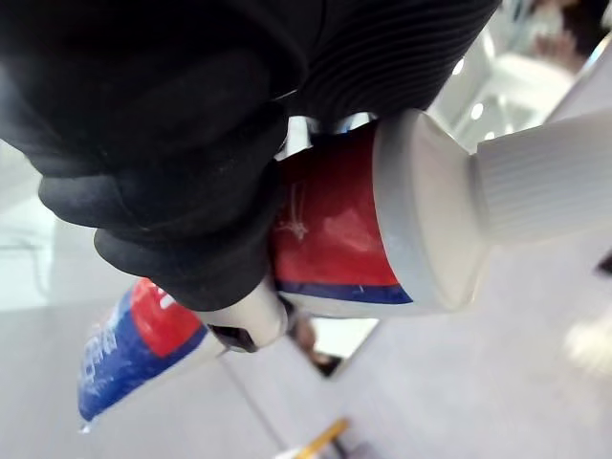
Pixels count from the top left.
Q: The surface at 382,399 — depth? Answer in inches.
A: About 19.7 in.
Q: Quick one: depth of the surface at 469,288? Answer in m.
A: About 0.085 m.
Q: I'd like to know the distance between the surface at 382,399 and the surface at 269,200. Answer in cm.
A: About 53.3 cm.
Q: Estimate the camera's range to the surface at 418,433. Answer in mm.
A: About 460 mm.
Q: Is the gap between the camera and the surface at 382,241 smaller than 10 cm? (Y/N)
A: Y.
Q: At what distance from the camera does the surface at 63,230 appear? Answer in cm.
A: About 96.8 cm.
